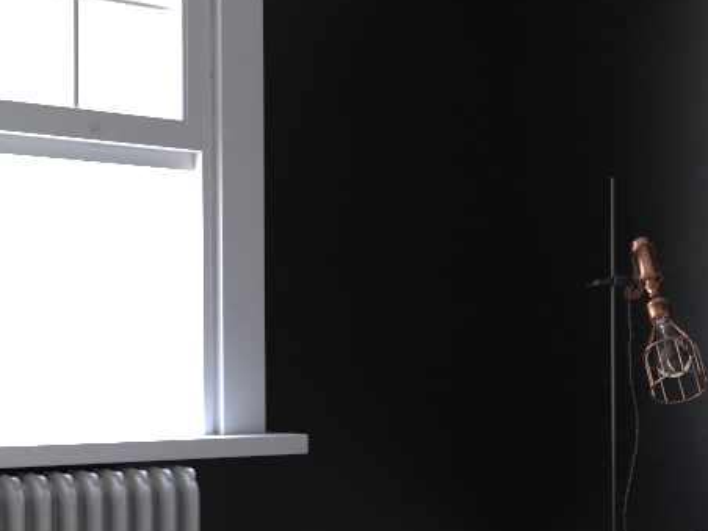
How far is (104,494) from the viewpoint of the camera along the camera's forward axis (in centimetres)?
434

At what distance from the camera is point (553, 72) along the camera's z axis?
19.1 ft

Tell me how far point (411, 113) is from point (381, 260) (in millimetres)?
610

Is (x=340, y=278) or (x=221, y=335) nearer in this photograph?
(x=221, y=335)

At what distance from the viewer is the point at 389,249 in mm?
5494

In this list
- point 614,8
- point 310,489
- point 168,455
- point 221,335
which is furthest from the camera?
point 614,8

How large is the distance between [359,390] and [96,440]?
1268 millimetres

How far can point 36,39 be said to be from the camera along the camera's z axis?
4552 millimetres

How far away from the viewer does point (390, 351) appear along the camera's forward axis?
17.9 ft

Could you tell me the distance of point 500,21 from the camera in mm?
5931

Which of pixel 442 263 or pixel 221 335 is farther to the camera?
pixel 442 263

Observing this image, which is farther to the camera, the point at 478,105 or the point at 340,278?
the point at 478,105

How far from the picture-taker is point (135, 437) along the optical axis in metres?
4.63

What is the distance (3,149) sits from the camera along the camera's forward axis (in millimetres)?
4483

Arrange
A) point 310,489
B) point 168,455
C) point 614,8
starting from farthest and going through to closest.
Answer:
point 614,8 > point 310,489 > point 168,455

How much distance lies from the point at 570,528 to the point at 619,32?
78.0 inches

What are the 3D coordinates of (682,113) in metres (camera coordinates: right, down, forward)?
(1.22, -0.56, 5.29)

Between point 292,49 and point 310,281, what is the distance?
864 mm

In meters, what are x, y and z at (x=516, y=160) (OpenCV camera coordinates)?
(0.68, -0.44, 5.94)

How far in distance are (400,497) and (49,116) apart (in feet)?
6.70

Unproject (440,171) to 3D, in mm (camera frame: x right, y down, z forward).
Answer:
(350, -375, 5684)

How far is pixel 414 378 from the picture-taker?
5535 millimetres

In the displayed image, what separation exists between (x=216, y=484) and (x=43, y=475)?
79 cm
